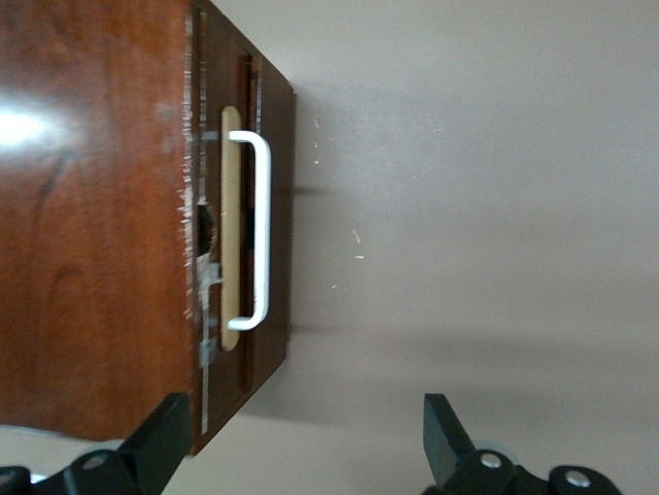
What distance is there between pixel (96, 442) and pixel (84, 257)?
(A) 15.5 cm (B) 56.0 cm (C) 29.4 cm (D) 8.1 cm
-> (A)
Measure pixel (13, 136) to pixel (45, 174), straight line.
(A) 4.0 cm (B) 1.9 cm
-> (A)
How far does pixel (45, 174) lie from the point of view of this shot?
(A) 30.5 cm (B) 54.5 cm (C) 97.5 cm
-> (A)
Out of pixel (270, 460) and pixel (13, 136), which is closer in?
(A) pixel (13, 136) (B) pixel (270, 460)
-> (A)
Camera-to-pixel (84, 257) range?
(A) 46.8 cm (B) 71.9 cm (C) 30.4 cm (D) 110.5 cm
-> (C)
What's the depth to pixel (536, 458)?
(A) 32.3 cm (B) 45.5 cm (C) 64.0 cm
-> (B)
